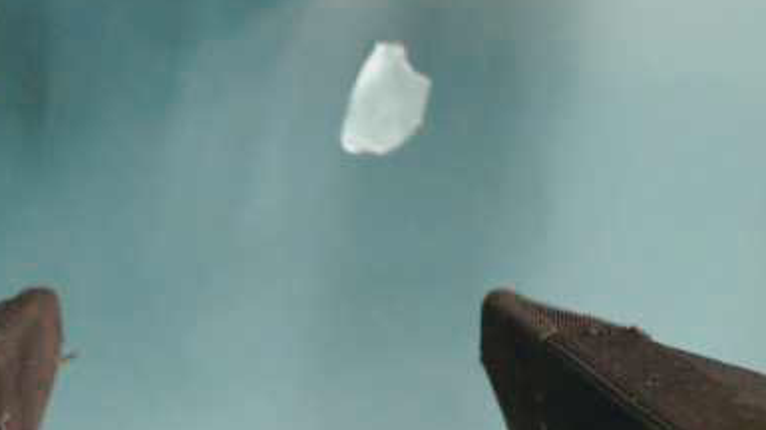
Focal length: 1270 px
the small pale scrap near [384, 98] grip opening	12 millimetres
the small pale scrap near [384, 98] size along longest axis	18 millimetres
